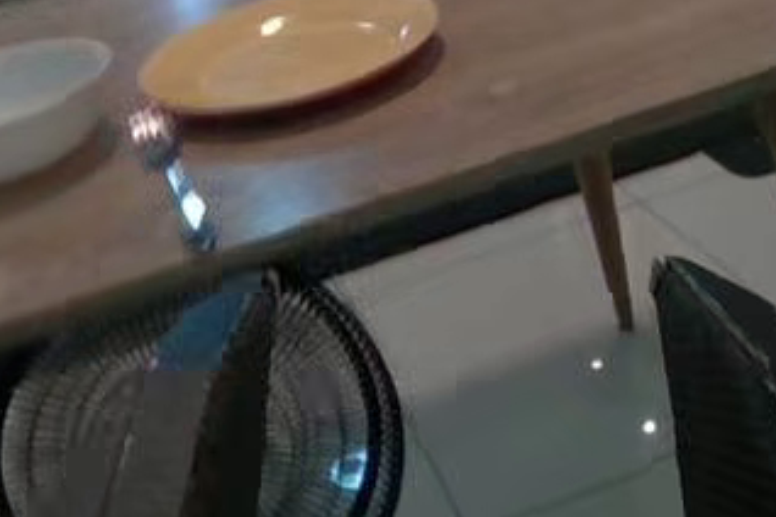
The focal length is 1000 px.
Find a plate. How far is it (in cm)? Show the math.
Location: (298, 47)
Edges: (143, 86), (434, 13)
Size in the image = √((434 − 143)² + (86 − 13)²) = 300 px
Actual size ≈ 20.7 cm
Depth = focal length × actual size / size in the image = 1000 × 20.7 / 300 = 69.0 cm
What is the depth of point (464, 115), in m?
0.572
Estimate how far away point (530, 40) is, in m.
0.650
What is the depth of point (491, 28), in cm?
68.6
